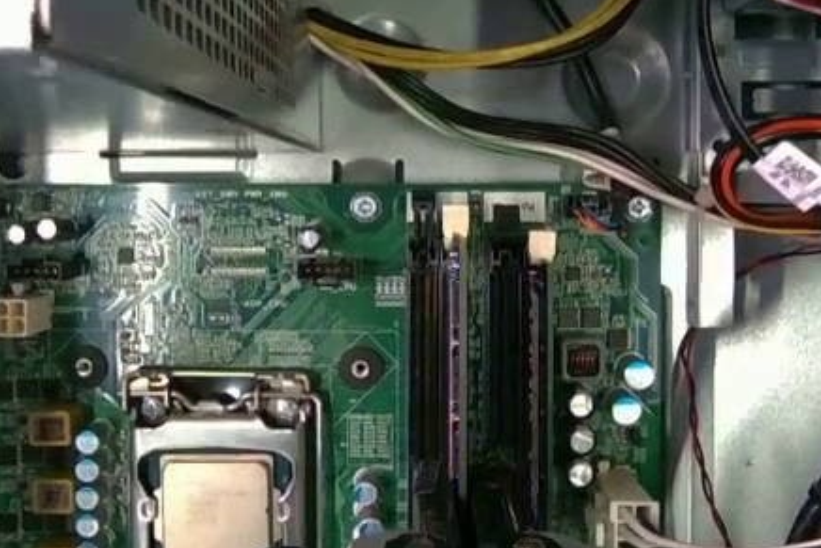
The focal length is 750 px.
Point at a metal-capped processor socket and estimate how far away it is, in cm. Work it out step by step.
Location: (213, 522)
Opposite edges: (157, 514), (273, 514)
Size in the image = 273 - 157 = 116 px
True size ≈ 3.1 cm
Depth = focal length × true size / size in the image = 750 × 3.1 / 116 = 20.0 cm
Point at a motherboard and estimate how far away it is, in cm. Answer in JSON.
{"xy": [96, 394], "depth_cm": 20.1}
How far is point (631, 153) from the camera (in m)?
0.19
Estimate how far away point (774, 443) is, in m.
0.21
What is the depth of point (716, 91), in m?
0.14
